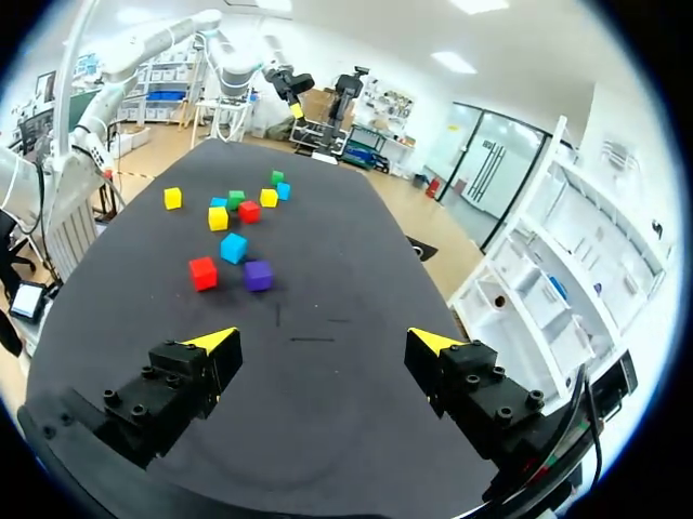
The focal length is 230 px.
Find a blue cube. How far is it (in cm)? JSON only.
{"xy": [234, 245], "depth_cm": 31.5}
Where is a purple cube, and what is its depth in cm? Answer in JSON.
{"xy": [258, 273], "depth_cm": 29.0}
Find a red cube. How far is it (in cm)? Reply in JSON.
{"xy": [203, 270], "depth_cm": 25.6}
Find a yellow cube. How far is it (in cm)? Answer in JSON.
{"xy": [171, 195], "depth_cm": 35.2}
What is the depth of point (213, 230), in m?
0.364
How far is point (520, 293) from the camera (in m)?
1.029
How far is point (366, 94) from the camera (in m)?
3.497
